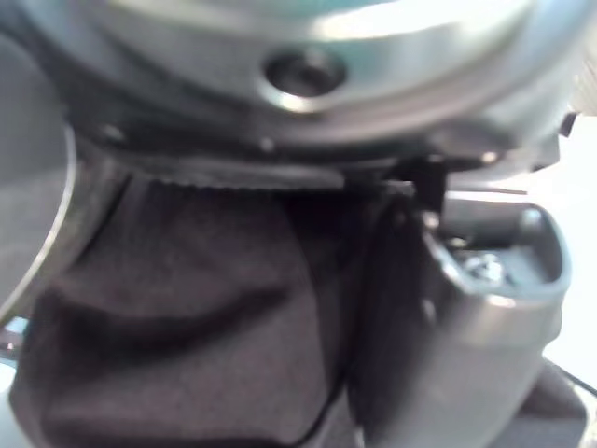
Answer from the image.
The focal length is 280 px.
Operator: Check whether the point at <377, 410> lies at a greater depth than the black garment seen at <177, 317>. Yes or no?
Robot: No
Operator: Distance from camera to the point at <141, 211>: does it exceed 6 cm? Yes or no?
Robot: Yes
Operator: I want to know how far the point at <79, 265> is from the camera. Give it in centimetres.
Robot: 8.4 cm
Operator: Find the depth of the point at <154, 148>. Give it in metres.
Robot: 0.053 m
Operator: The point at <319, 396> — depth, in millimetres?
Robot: 75 mm
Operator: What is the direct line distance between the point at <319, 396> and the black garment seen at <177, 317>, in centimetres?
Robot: 4.6 cm
